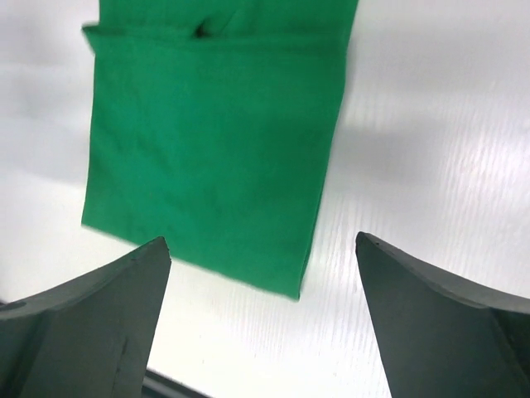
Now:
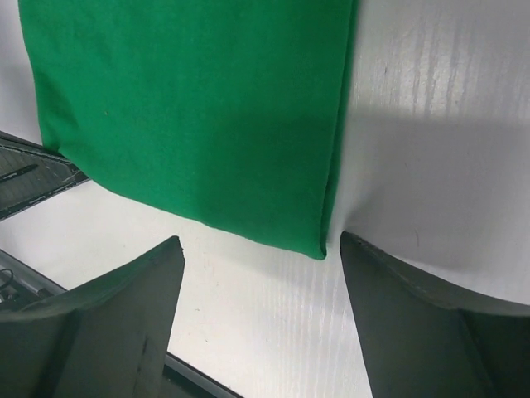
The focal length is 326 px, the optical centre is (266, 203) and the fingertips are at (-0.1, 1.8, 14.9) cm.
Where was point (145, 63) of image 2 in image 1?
[188, 164]
